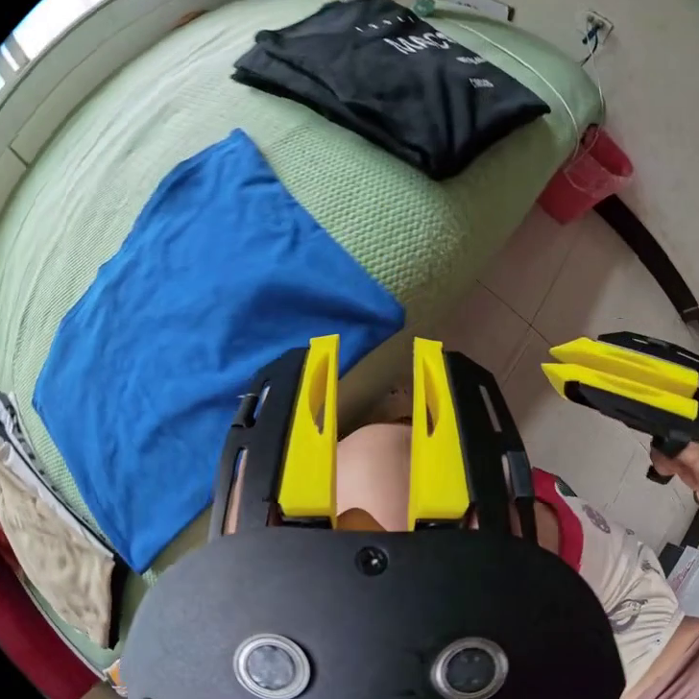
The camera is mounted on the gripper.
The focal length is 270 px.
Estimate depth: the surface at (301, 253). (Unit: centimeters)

That's 24.2 centimeters.

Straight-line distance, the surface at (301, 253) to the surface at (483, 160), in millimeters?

Around 241 millimeters, point to point.

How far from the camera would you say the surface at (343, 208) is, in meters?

About 0.248 meters.

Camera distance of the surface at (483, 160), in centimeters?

Estimated at 24.7 centimeters.

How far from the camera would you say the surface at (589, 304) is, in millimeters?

Looks like 726 millimeters.

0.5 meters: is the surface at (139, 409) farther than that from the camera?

Nope

